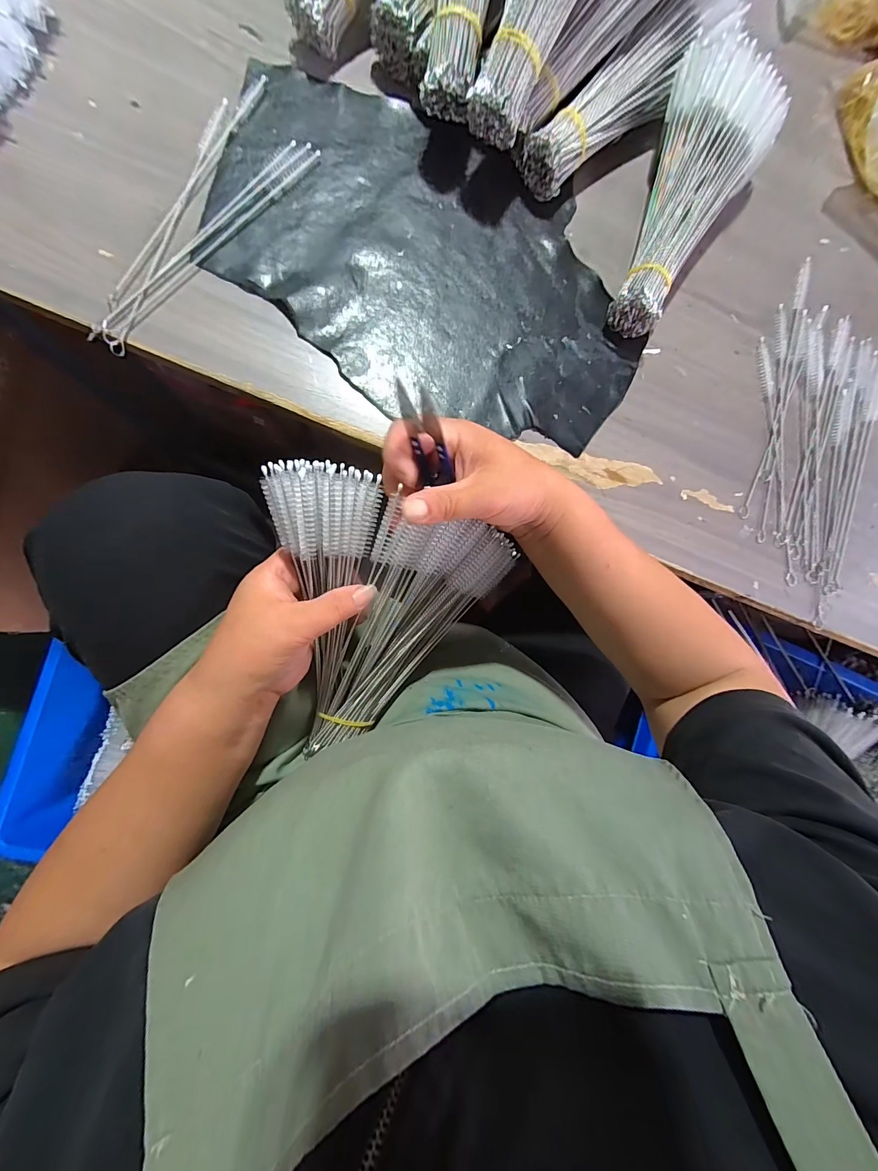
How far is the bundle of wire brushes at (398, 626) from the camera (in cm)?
29.7
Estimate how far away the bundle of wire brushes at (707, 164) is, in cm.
34.7
